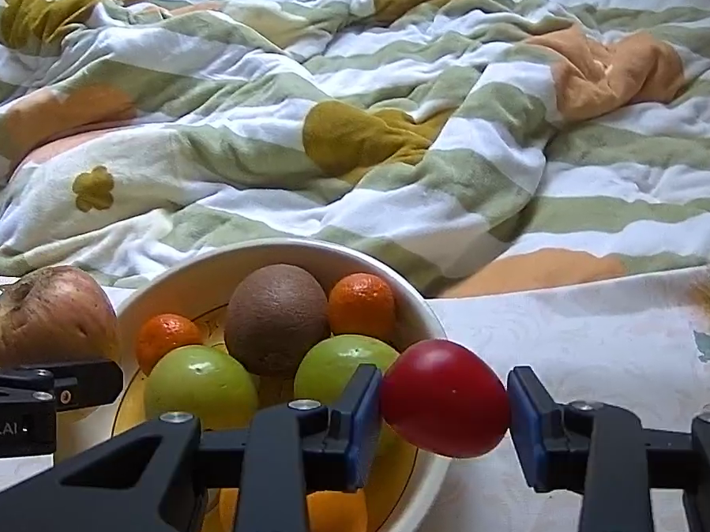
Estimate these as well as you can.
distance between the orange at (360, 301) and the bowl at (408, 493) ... 9 cm
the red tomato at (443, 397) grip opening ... 3 cm
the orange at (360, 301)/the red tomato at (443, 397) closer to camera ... the red tomato
